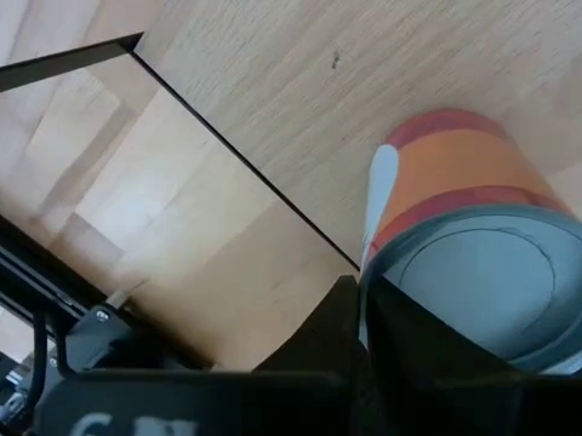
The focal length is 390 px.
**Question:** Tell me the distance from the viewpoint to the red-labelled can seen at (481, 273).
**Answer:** ~10.6 cm

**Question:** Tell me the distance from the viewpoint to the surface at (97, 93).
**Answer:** ~24.8 cm

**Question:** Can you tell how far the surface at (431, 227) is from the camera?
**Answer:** ~9.2 cm

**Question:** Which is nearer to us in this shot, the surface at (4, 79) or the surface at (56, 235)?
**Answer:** the surface at (4, 79)

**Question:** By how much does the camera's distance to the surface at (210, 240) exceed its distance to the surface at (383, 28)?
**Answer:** ~13.6 cm

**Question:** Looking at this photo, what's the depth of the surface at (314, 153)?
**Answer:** ~18.2 cm

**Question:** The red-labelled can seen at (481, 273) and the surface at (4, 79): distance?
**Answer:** ~15.9 cm

